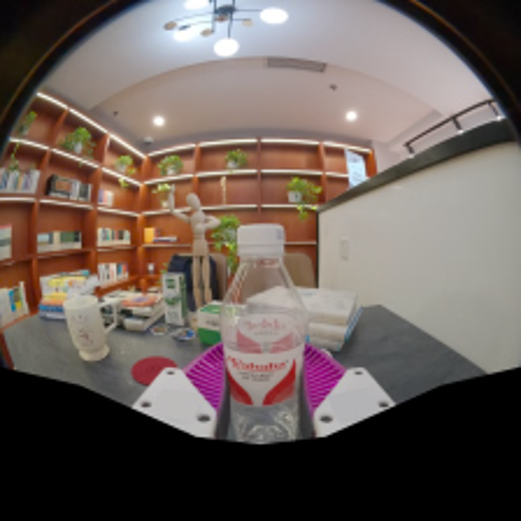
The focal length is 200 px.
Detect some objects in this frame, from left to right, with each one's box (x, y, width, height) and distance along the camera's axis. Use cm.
- wooden bookshelf: [0, 95, 377, 219]; 222.0 cm
- green potted plant: [114, 156, 21, 18]; 182.4 cm
- red round coaster: [130, 356, 47, 30]; 26.9 cm
- green potted plant: [151, 184, 21, 23]; 226.9 cm
- green potted plant: [158, 156, 26, 21]; 219.9 cm
- green and white box: [163, 272, 25, 54]; 47.2 cm
- wooden mannequin figure: [167, 184, 54, 125]; 44.5 cm
- dark backpack: [167, 254, 52, 58]; 110.8 cm
- green and white box: [198, 300, 23, 44]; 38.7 cm
- green potted plant: [212, 214, 28, 60]; 230.9 cm
- green potted plant: [226, 149, 21, 21]; 223.2 cm
- green potted plant: [286, 177, 35, 44]; 225.0 cm

